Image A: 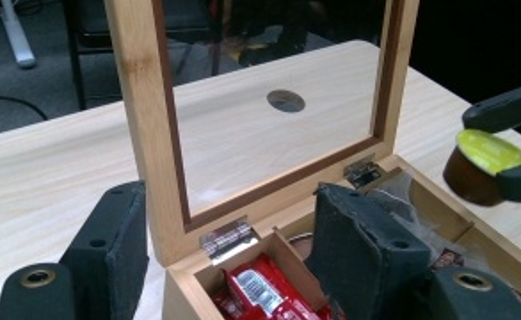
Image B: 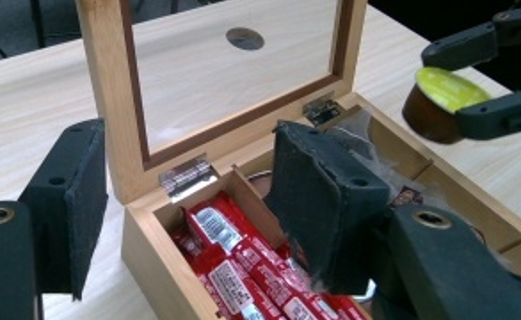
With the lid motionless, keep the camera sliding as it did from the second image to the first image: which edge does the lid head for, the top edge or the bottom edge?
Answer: the bottom edge
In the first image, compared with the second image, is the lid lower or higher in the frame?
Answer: lower
